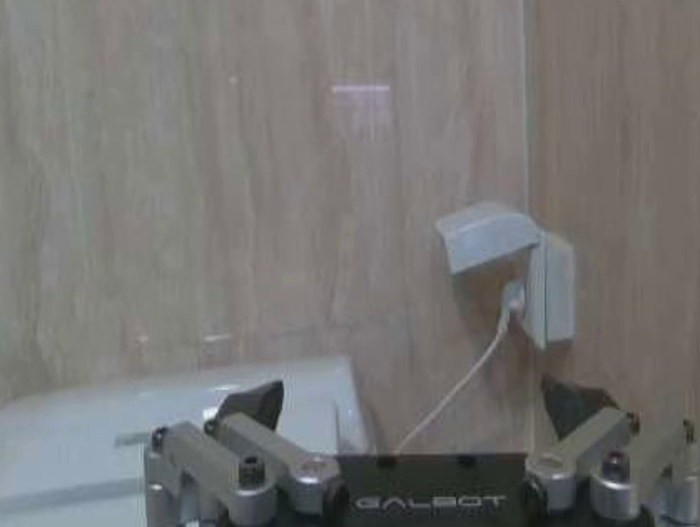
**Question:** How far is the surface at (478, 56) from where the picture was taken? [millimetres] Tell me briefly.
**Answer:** It's roughly 715 mm from the lens.

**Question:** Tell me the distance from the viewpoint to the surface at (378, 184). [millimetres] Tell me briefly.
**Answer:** It's 728 mm away.

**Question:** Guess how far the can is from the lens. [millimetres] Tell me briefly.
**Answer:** This photo doesn't show any can.

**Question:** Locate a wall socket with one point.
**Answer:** (537, 291)

